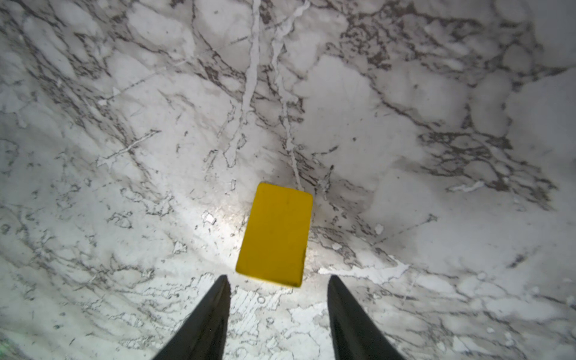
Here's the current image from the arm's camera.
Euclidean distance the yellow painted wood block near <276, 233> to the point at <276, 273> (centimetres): 1.6
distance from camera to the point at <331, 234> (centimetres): 11.0
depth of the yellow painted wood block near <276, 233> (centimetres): 9.3
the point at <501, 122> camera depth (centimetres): 8.7
